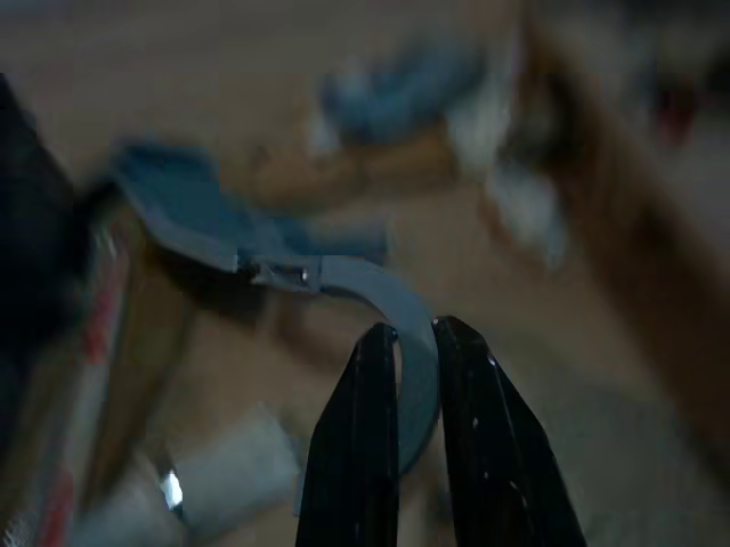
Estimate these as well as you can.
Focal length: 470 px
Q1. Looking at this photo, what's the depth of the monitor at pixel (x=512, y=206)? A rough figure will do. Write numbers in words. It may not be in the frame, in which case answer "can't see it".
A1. can't see it

Q2. How far does the camera sit from point (x=345, y=380)? A rough figure will do. Write numbers in words.
A2. eight centimetres

